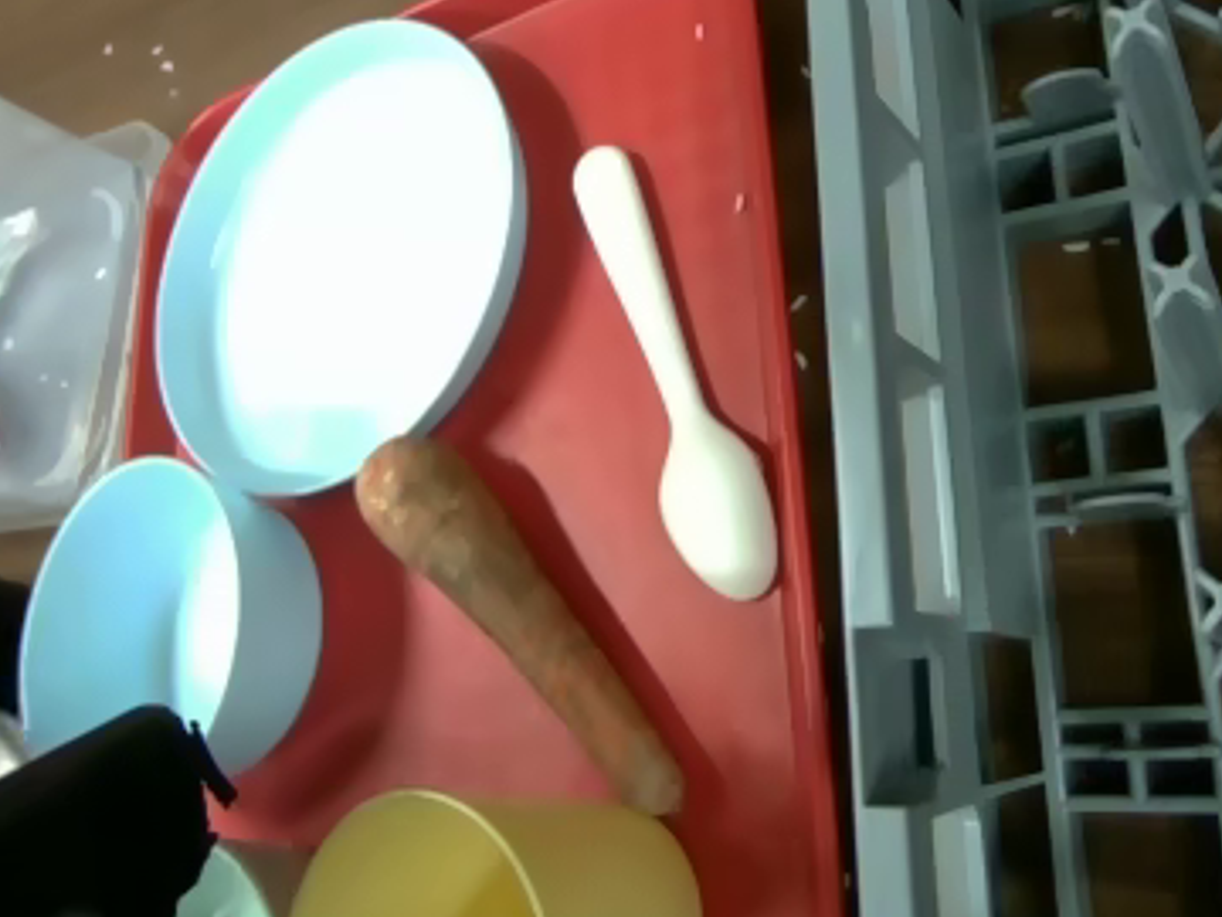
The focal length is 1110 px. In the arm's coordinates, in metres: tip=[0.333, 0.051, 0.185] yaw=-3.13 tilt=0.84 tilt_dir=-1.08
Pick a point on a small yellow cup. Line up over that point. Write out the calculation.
Small yellow cup: at (493, 905)
Where the gripper would land: (1091, 719)
Error right in the image ≈ -0.149 m
Error up in the image ≈ -0.047 m
Image right, in the arm's axes = (cos(yaw), sin(yaw)) = (cos(-3.13), sin(-3.13)) = (-1.000, -0.012)
Image up, in the arm's axes = (-sin(yaw), cos(yaw)) = (0.012, -1.000)
Move = error right × image right + error up × image up = -0.149 × (-1.000, -0.012) + (-0.047) × (0.012, -1.000) = (0.148, 0.049) m
Goal = tip + move = (0.333, 0.051) + (0.148, 0.049) = (0.481, 0.100) m
Length of the move = √(0.148² + 0.049²) = 0.156 m
Lined up before moving (within 0.02 m)? 0.156 ≥ 0.02, so no
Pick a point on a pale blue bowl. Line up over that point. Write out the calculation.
Pale blue bowl: at (174, 606)
Where the gripper would land: (1091, 719)
Error right in the image ≈ -0.338 m
Error up in the image ≈ 0.036 m
Image right, in the arm's axes = (cos(yaw), sin(yaw)) = (cos(-3.13), sin(-3.13)) = (-1.000, -0.012)
Image up, in the arm's axes = (-sin(yaw), cos(yaw)) = (0.012, -1.000)
Move = error right × image right + error up × image up = -0.338 × (-1.000, -0.012) + 0.036 × (0.012, -1.000) = (0.338, -0.032) m
Goal = tip + move = (0.333, 0.051) + (0.338, -0.032) = (0.671, 0.019) m
Length of the move = √(0.338² + (-0.032)²) = 0.340 m
Lined up before moving (within 0.02 m)? 0.340 ≥ 0.02, so no
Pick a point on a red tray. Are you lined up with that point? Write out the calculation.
Red tray: at (612, 25)
Where the gripper would land: (1091, 719)
Error right in the image ≈ -0.143 m
Error up in the image ≈ 0.229 m
Image right, in the arm's axes = (cos(yaw), sin(yaw)) = (cos(-3.13), sin(-3.13)) = (-1.000, -0.012)
Image up, in the arm's axes = (-sin(yaw), cos(yaw)) = (0.012, -1.000)
Move = error right × image right + error up × image up = -0.143 × (-1.000, -0.012) + 0.229 × (0.012, -1.000) = (0.146, -0.227) m
Goal = tip + move = (0.333, 0.051) + (0.146, -0.227) = (0.479, -0.176) m
Length of the move = √(0.146² + (-0.227)²) = 0.270 m
Lined up (within 0.02 m)? 0.270 ≥ 0.02, so no
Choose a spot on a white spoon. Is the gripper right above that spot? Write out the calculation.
White spoon: at (717, 517)
Where the gripper would land: (1091, 719)
Error right in the image ≈ -0.096 m
Error up in the image ≈ 0.052 m
Image right, in the arm's axes = (cos(yaw), sin(yaw)) = (cos(-3.13), sin(-3.13)) = (-1.000, -0.012)
Image up, in the arm's axes = (-sin(yaw), cos(yaw)) = (0.012, -1.000)
Move = error right × image right + error up × image up = -0.096 × (-1.000, -0.012) + 0.052 × (0.012, -1.000) = (0.097, -0.051) m
Goal = tip + move = (0.333, 0.051) + (0.097, -0.051) = (0.430, 0.000) m
Length of the move = √(0.097² + (-0.051)²) = 0.110 m
Lined up (within 0.02 m)? 0.110 ≥ 0.02, so no
